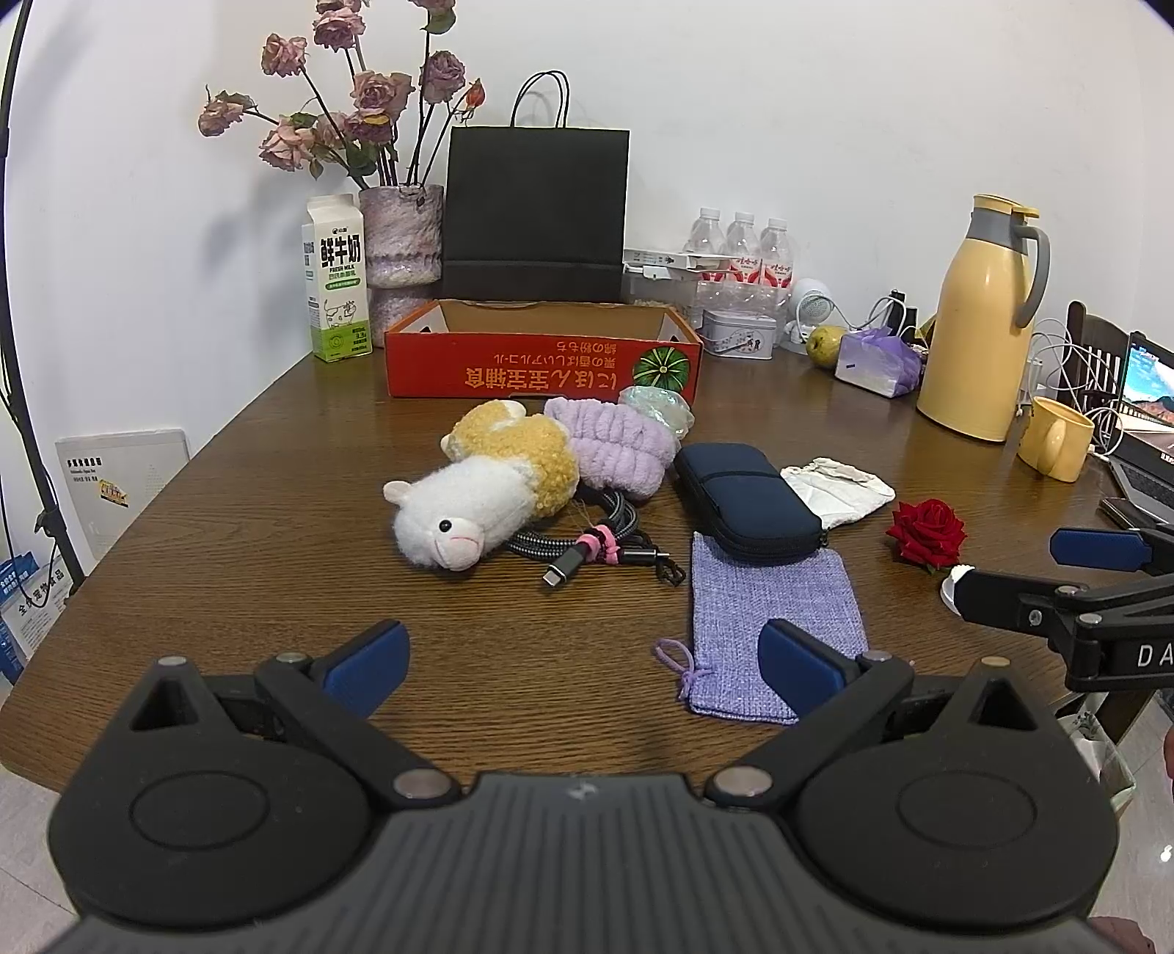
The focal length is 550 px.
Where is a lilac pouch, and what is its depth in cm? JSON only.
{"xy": [735, 597], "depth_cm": 28.8}
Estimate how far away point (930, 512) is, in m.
0.321
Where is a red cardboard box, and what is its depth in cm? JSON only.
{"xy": [454, 349], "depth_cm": 52.8}
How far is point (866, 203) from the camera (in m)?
0.813
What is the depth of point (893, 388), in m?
0.670
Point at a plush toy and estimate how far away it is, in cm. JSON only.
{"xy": [511, 472], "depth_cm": 30.1}
